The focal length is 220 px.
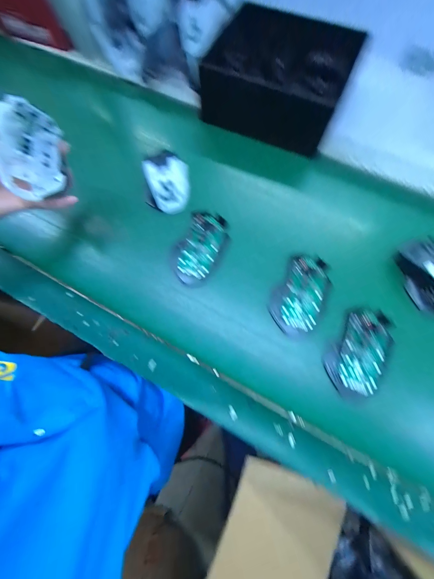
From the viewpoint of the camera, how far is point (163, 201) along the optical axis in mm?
360

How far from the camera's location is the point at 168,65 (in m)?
0.487

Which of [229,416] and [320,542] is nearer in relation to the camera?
[229,416]

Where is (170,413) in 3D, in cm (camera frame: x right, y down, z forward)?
(-8.2, 21.8, 39.3)

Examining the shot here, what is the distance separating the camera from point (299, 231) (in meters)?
0.418

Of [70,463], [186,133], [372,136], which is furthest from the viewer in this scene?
[186,133]

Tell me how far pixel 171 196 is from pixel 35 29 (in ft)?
2.028

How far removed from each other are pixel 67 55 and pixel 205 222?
60.7 centimetres

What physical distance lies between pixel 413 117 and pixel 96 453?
69.3cm

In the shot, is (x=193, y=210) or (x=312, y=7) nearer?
(x=193, y=210)

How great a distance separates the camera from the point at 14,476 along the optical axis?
0.546 feet

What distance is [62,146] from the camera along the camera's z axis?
0.312 m

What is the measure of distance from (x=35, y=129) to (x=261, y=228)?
0.347m

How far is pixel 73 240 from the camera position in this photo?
15.22 inches

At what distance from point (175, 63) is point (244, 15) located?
6.71 inches

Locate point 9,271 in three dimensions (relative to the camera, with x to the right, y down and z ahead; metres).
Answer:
(-0.323, -0.029, 0.349)

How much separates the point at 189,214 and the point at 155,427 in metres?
0.354

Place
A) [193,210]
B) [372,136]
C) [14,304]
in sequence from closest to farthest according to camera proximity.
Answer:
1. [193,210]
2. [372,136]
3. [14,304]

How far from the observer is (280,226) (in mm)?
398

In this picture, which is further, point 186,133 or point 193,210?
point 186,133

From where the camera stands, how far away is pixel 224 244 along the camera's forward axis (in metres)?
0.341

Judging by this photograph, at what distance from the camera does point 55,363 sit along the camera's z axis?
0.297 m

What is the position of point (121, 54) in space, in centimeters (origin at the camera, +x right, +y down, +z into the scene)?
(-21.3, -52.5, 50.0)
